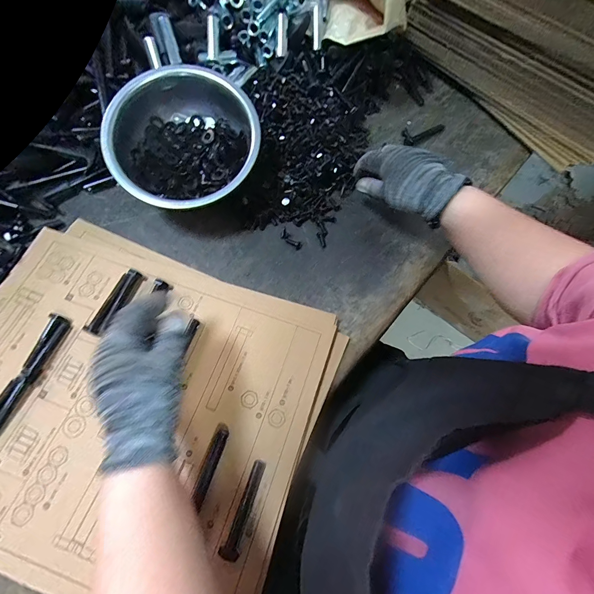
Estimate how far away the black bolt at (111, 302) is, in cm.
34.8
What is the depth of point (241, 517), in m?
0.273
